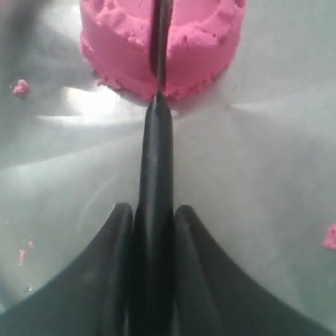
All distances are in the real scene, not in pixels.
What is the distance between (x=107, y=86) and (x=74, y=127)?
26 millimetres

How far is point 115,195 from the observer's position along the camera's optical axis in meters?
0.152

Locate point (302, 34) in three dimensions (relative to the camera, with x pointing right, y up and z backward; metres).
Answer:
(0.070, 0.069, -0.179)

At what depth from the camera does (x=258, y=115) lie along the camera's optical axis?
0.167m

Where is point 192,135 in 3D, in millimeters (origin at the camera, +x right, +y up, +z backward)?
(12, 15, -163)

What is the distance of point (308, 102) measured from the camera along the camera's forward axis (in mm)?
169

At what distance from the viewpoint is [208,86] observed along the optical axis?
6.70 inches

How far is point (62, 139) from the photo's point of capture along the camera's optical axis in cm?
16.0

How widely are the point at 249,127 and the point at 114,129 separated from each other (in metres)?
0.065

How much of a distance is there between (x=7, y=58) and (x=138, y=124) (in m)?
0.075

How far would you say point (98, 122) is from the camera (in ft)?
0.533

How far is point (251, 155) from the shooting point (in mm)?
161

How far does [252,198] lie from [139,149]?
0.182 feet

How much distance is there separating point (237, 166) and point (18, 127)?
0.104m

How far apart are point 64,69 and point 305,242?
13.8cm

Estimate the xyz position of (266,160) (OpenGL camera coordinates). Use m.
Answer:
(0.045, 0.003, -0.161)

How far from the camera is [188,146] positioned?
0.161 m

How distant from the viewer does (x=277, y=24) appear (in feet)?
0.594
